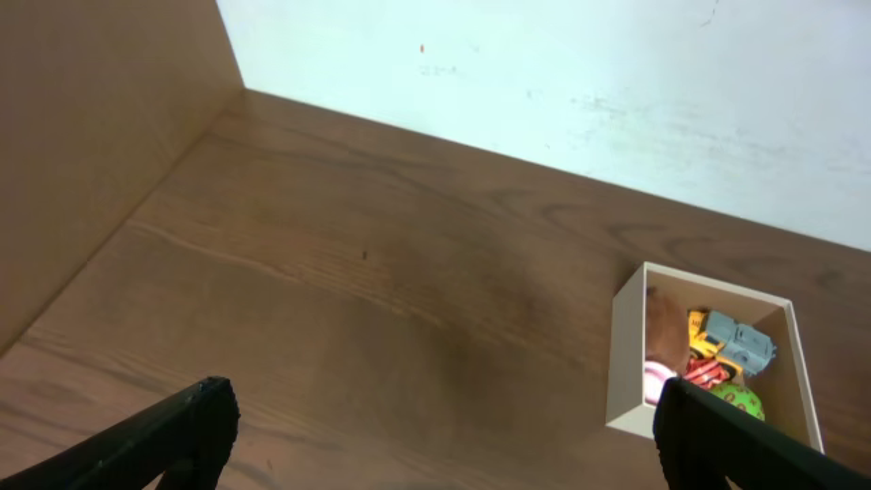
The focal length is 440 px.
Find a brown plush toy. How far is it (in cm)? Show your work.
Pixel: (667, 349)
Edges: (667, 296), (667, 366)
Apparent span = 366 - 296 = 70 px
Real span ≈ 8.8 cm
Distance from the camera = focal length × real span / apparent span = 440 × 8.8 / 70 = 55.3 cm
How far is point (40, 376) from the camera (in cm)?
53.3
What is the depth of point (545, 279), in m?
0.656
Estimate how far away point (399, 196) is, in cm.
72.8
